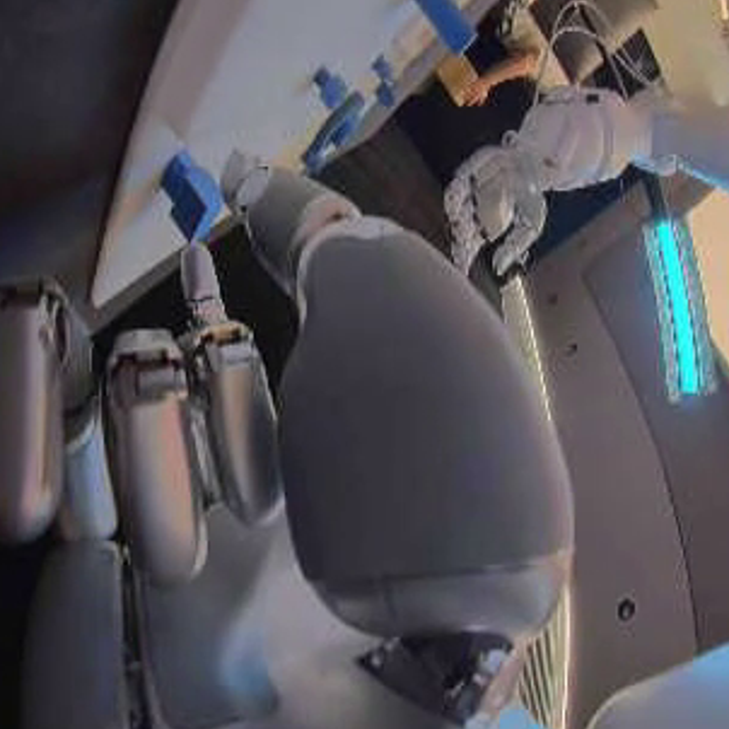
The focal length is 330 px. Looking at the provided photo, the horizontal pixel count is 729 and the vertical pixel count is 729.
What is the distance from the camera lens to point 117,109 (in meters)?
0.07

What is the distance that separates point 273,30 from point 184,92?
30 millimetres

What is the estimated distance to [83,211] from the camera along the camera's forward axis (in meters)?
0.09

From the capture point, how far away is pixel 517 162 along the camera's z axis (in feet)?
1.17

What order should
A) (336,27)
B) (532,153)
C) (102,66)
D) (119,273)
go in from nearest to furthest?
(102,66), (336,27), (119,273), (532,153)

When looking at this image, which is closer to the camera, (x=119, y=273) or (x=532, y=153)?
(x=119, y=273)

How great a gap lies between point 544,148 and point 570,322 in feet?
7.46

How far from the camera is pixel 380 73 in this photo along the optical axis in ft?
0.76

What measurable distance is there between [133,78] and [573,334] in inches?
101.97

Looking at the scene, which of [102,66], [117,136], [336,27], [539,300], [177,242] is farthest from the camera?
[539,300]

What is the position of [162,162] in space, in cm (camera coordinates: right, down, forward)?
(-7.6, -6.1, 9.8)

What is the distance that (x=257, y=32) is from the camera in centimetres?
6.5

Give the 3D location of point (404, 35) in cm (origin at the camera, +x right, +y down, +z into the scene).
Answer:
(4.2, -20.5, 20.6)

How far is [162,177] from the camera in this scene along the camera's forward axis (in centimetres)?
10.6

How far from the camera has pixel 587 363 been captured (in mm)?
1901

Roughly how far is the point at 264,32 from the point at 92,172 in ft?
0.23

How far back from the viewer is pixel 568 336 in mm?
2157

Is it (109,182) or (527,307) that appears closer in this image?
(109,182)

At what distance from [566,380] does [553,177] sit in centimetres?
198.5

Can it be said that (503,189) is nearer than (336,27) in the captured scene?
No

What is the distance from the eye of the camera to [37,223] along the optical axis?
0.215 ft

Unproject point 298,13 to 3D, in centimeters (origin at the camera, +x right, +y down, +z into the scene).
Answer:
(-1.6, -8.3, 7.2)

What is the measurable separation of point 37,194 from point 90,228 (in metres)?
0.04
